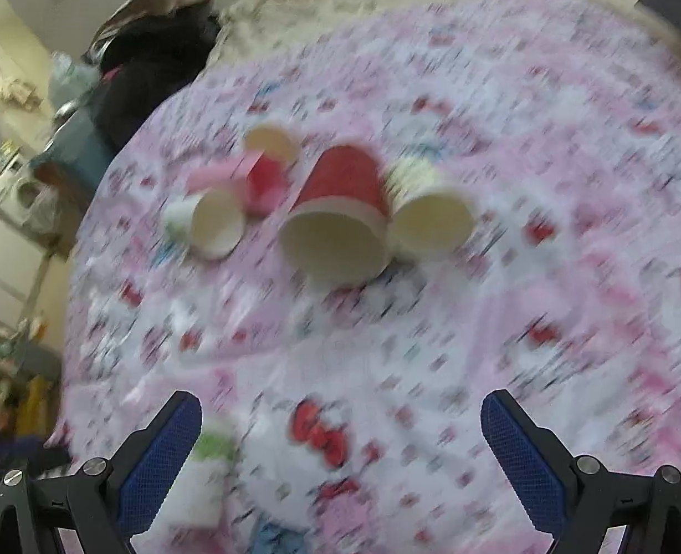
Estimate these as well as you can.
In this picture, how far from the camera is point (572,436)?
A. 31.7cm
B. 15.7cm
B. 15.7cm
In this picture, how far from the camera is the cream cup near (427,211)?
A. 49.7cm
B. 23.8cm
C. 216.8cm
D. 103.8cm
B. 23.8cm
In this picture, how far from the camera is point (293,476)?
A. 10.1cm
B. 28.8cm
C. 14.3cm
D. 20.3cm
D. 20.3cm
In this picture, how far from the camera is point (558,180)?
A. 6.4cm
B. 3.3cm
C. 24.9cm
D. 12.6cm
C. 24.9cm
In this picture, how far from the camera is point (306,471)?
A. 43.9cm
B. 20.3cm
B. 20.3cm
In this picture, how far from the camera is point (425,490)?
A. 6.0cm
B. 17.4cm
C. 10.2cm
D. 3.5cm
B. 17.4cm
